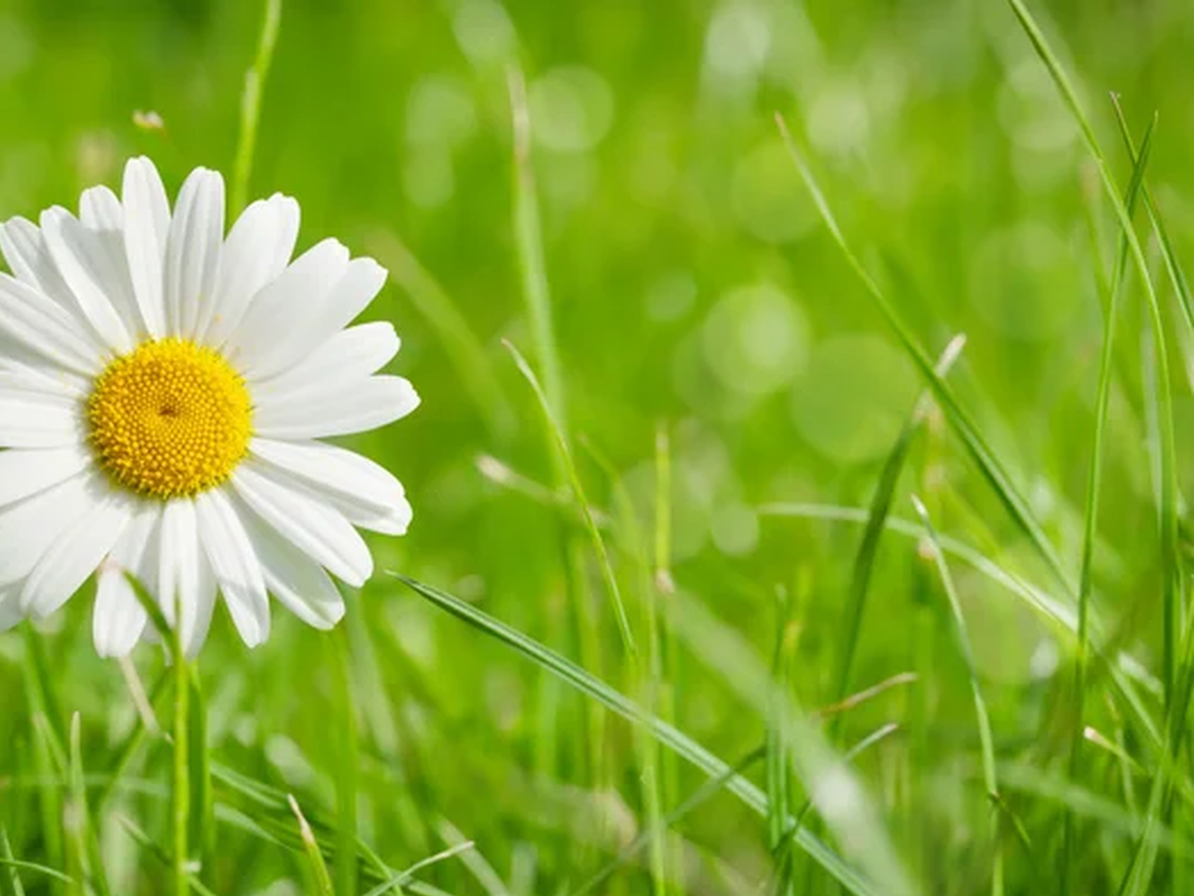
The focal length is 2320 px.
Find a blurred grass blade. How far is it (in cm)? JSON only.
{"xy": [1090, 516], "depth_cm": 24.2}
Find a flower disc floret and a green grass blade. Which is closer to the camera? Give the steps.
Flower disc floret: at (169, 418), depth ≈ 22.3 cm
Green grass blade: at (933, 381), depth ≈ 25.0 cm
Comparison: 22.3 < 25.0
Closer to the camera: flower disc floret
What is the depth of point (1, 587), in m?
0.220
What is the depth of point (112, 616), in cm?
21.8
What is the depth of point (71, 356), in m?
0.224
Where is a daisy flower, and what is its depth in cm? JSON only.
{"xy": [167, 413], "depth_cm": 22.3}
